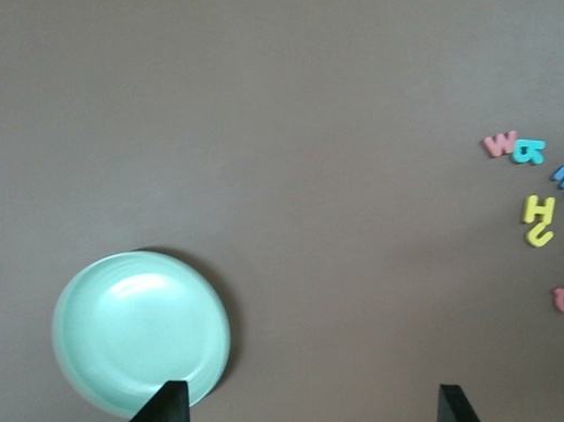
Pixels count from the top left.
What is the forward (approach-axis) distance from the jaw tips to the mint green plate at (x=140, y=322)?
=> 33.3 cm
Sideways adjustment for the mint green plate?
=> left by 23.1 cm
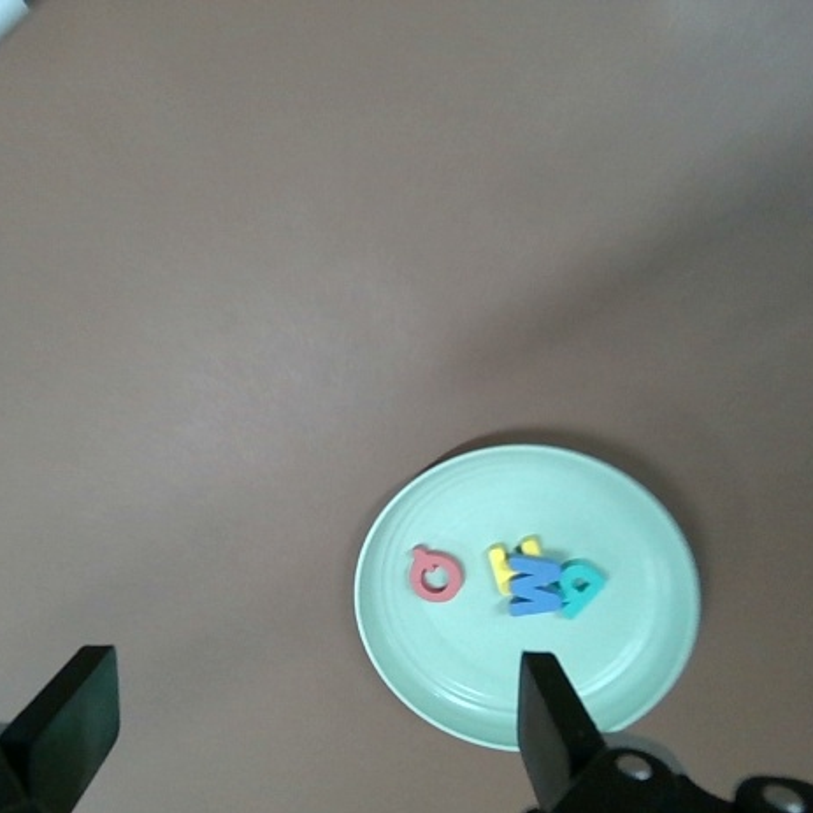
What is the forward (approach-axis) distance from the jaw tips to the mint green plate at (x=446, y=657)?
=> 26.8 cm
Sideways adjustment for the mint green plate?
=> right by 6.4 cm
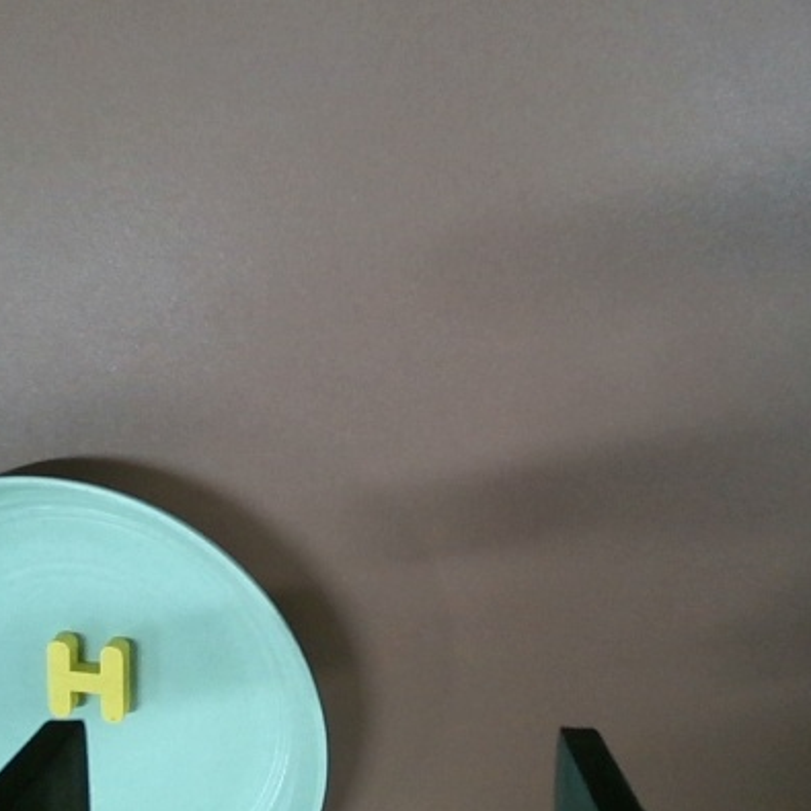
What is the forward (approach-axis) distance from the jaw tips to the small yellow letter?
=> 12.9 cm
Sideways adjustment for the small yellow letter?
=> left by 10.2 cm
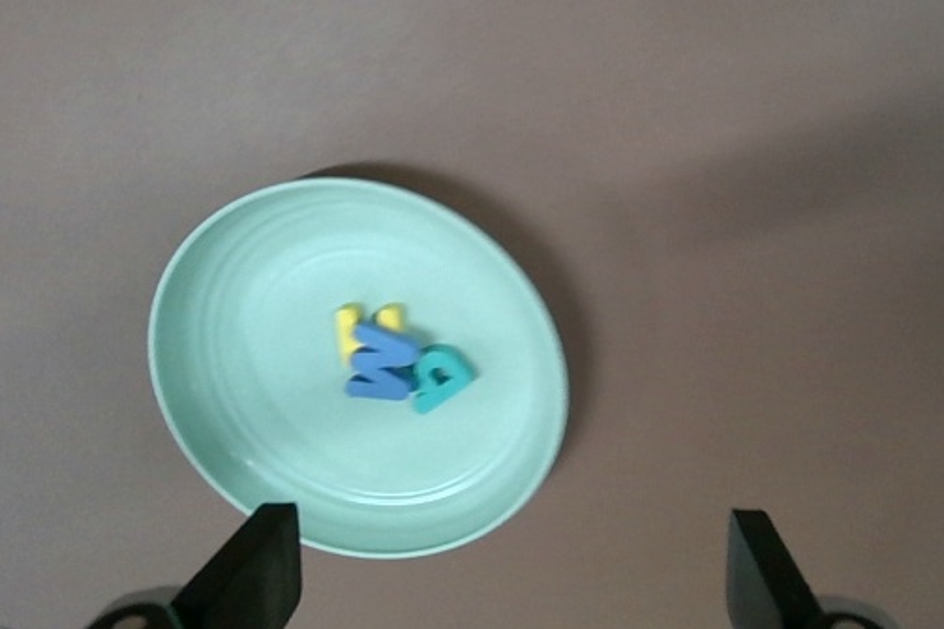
What is the forward (approach-axis) distance from the jaw tips to the mint green plate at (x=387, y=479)?
=> 21.2 cm
Sideways adjustment for the mint green plate?
=> left by 8.1 cm
